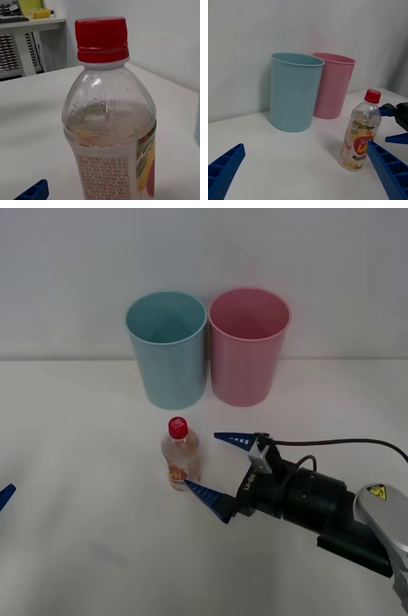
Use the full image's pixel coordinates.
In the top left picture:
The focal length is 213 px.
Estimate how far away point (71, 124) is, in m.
0.133
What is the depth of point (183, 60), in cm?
56.3
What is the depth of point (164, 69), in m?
0.642
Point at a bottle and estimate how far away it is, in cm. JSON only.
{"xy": [111, 154], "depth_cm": 13.2}
